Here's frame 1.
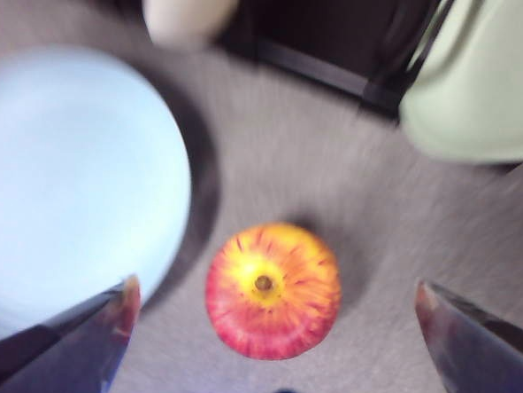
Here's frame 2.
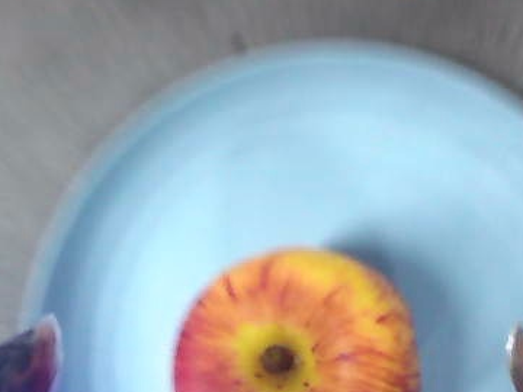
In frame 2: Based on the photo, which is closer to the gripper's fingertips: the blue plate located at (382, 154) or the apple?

The apple.

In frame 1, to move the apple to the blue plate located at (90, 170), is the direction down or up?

Up.

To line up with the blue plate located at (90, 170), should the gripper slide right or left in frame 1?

Left.

